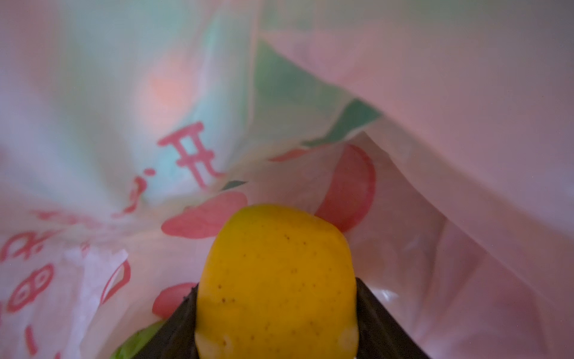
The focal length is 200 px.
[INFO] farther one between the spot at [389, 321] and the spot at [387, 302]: The spot at [387, 302]
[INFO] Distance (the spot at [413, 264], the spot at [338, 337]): 0.067 m
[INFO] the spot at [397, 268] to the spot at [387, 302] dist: 0.018 m
